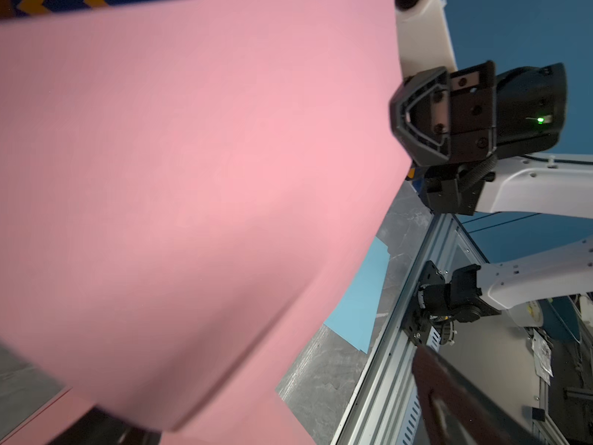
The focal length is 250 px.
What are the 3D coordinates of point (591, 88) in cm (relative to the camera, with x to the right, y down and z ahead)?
(56.1, -23.8, 46.9)

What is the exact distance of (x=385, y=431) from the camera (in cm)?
43.0

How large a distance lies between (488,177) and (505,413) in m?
0.28

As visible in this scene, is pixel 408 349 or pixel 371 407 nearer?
pixel 371 407

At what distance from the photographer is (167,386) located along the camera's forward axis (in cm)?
8.8

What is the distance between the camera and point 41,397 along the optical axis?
24.6cm

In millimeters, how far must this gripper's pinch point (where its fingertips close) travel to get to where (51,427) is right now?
311

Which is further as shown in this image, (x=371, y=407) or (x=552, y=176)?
(x=371, y=407)

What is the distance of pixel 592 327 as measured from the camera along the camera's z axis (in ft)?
3.29

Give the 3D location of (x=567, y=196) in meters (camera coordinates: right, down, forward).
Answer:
(0.280, -0.025, 0.257)

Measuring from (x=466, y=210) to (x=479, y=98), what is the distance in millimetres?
154

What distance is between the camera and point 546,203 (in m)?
0.27

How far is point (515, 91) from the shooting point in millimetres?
218

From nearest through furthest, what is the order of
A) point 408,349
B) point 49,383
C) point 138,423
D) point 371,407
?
point 138,423 → point 49,383 → point 371,407 → point 408,349

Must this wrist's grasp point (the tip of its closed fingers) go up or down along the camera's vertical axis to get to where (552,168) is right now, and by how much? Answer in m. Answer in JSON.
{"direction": "up", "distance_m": 0.102}

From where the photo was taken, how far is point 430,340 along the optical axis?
21.71 inches

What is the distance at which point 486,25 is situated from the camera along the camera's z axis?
0.50 meters

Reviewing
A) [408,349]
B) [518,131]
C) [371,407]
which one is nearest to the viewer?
[518,131]

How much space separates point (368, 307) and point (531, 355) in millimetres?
671

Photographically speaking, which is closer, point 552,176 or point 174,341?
point 174,341

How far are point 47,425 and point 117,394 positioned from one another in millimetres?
267

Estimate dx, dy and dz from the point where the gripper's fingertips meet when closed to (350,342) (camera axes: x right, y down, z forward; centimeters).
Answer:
(9.6, 14.9, 34.9)

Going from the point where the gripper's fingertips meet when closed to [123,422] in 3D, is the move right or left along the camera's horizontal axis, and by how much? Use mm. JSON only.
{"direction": "left", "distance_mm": 45}

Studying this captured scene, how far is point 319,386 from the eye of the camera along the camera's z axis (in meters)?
0.39

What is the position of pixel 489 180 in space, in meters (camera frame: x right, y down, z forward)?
(0.214, -0.043, 0.275)

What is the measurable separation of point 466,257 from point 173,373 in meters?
0.84

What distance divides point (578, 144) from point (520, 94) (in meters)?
0.50
